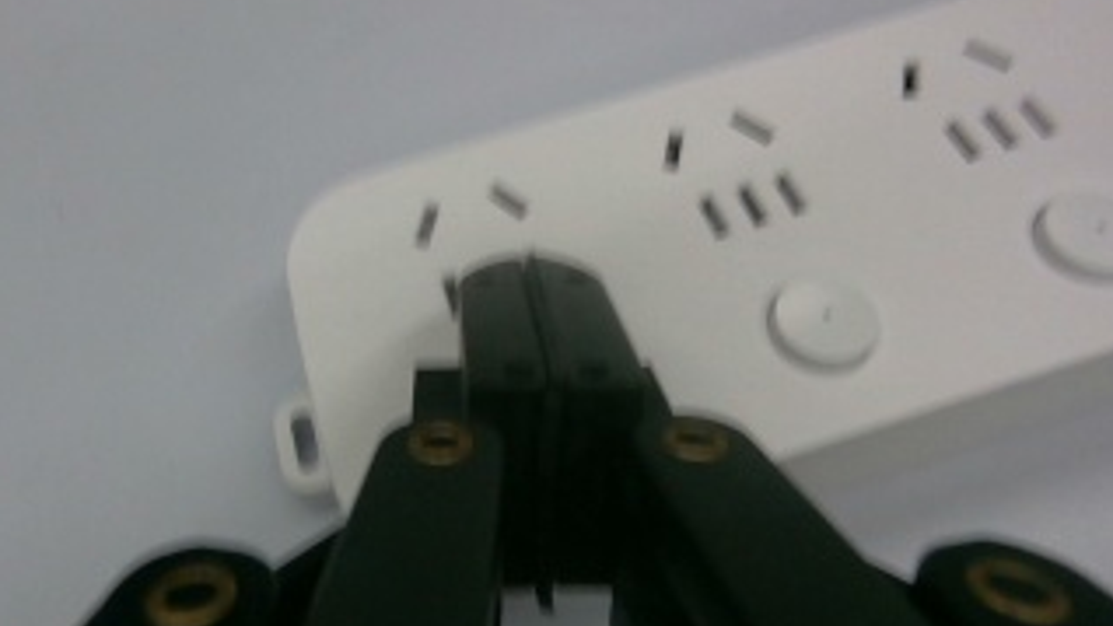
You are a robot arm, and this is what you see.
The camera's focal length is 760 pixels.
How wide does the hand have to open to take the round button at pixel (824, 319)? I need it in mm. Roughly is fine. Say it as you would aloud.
fifteen millimetres
